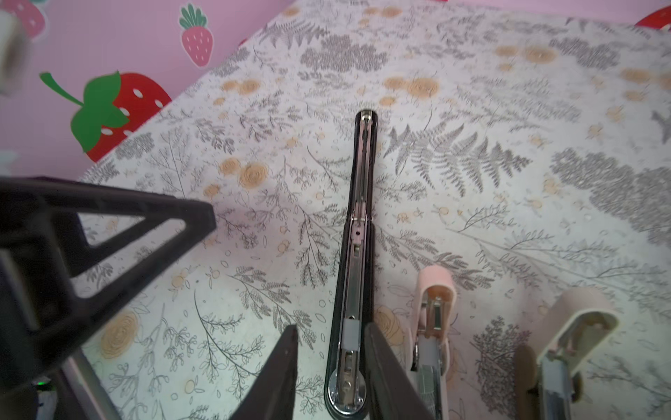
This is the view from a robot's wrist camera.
Operator: From this vantage point, how far off is the spot at x=236, y=64? Use centimeters.
Robot: 44.2cm
Operator: From this vantage point, how far off is the spot at x=86, y=141? Use centimeters.
Robot: 39.1cm
Operator: From this vantage point, how far off is the spot at x=528, y=165? Use centimeters.
Robot: 25.6cm
Operator: From this vantage point, how far off is the spot at x=489, y=195? Use centimeters.
Robot: 24.6cm
